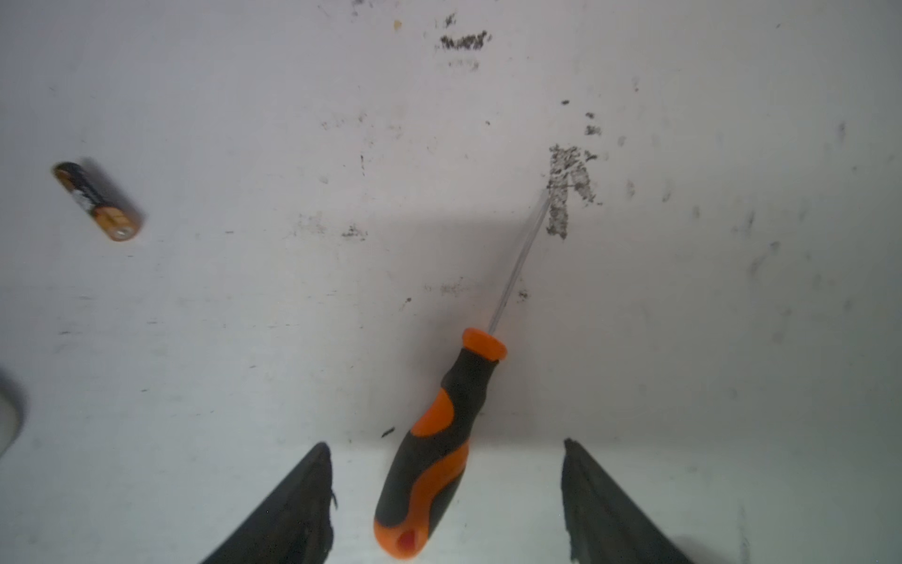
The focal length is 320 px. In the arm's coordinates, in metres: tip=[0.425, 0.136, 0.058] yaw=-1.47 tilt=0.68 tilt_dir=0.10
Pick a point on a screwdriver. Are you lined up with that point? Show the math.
Screwdriver: pixel (430, 459)
Going straight down, the gripper lands at: (446, 439)
Offset right in the picture ≈ -0.005 m
Offset up in the picture ≈ -0.006 m
Picture right, in the arm's axes = (cos(yaw), sin(yaw)) = (cos(-1.47), sin(-1.47)) = (0.101, -0.995)
Picture up, in the arm's axes = (-sin(yaw), cos(yaw)) = (0.995, 0.101)
Move = offset right × picture right + offset up × picture up = -0.005 × (0.101, -0.995) + (-0.006) × (0.995, 0.101) = (-0.006, 0.004) m
Goal = tip + move = (0.425, 0.136) + (-0.006, 0.004) = (0.419, 0.140) m
Length of the move = √((-0.006)² + 0.004²) = 0.007 m
Lined up (within 0.02 m)? 0.007 < 0.02, so yes
